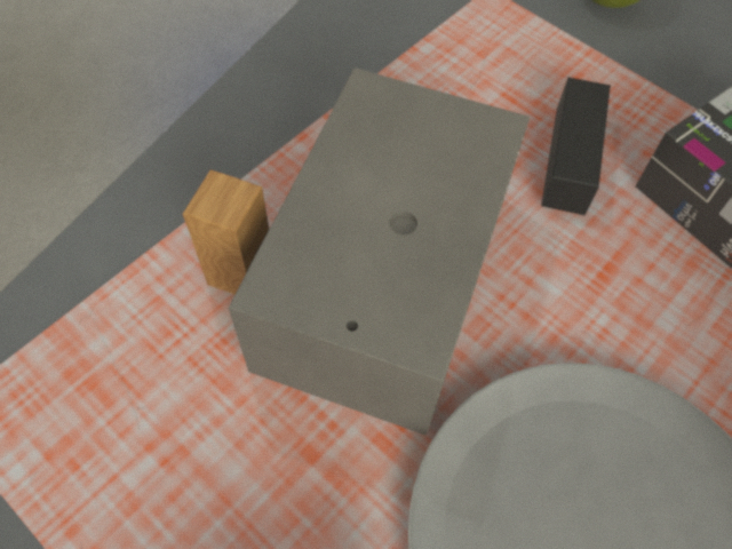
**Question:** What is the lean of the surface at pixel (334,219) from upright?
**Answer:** ~90 deg

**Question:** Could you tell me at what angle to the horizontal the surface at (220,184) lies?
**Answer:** ~0 deg

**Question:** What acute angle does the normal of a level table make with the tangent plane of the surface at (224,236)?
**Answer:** ~0 deg

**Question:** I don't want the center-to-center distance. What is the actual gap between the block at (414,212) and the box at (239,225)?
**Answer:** ~1.4 cm

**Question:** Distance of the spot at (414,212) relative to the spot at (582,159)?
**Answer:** ~12.3 cm

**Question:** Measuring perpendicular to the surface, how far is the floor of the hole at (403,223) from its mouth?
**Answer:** ~0.3 cm

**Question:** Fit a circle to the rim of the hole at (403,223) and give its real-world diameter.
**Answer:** ~1.2 cm

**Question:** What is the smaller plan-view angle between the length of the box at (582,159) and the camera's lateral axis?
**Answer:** ~76 deg

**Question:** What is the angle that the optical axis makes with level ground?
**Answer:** ~60 deg

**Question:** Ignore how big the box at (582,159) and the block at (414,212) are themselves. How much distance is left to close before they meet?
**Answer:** ~2.1 cm

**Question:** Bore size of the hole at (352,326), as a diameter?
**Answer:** ~0.5 cm

